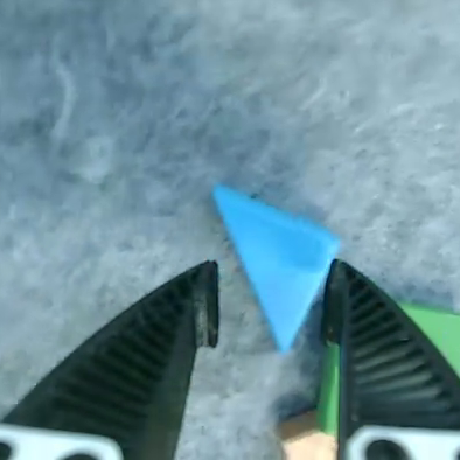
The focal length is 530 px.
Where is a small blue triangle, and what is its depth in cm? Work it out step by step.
Pixel: (286, 252)
Endpoints: (246, 270), (330, 233)
Apparent size = sqrt((330 - 246)^2 + (270 - 233)^2) = 92 px
Actual size: about 2.3 cm
Distance = focal length * actual size / apparent size = 530 * 2.3 / 92 = 13.2 cm
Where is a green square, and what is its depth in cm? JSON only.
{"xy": [447, 328], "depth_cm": 13.8}
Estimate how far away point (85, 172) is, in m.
0.130
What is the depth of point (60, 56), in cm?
12.3
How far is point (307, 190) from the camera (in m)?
0.136
